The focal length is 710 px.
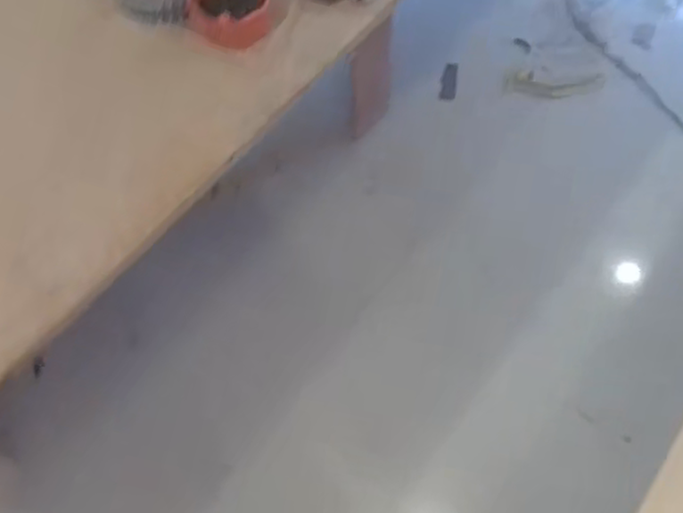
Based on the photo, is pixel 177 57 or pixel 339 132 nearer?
pixel 177 57

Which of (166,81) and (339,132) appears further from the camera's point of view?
(339,132)

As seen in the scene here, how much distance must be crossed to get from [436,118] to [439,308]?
1.548ft

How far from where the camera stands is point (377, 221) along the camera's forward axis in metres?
1.70

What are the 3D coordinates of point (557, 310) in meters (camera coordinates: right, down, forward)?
(0.469, 0.118, 1.572)

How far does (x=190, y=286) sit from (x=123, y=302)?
5.83 inches

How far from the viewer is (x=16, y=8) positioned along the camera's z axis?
33.47 inches

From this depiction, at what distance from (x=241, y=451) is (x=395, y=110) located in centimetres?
87.8

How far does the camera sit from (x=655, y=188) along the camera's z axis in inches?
68.74

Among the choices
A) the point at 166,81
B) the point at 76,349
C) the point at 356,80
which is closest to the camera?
the point at 166,81

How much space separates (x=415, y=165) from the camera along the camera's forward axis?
1.72 metres

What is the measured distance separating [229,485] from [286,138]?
0.78m

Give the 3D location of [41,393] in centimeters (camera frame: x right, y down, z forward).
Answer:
(-62.4, 28.4, 146.9)

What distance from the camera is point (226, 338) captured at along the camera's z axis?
1.57m

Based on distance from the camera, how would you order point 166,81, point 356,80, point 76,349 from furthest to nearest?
1. point 356,80
2. point 76,349
3. point 166,81

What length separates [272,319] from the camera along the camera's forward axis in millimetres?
1608

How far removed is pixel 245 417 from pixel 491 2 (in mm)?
1260

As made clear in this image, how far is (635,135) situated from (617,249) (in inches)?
11.68

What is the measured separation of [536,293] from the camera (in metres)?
1.60

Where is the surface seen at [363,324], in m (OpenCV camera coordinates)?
(0.048, 0.151, 1.604)

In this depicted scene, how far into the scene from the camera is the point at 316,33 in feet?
2.95

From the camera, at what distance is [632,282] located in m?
1.62

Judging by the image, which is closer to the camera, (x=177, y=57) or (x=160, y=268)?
(x=177, y=57)
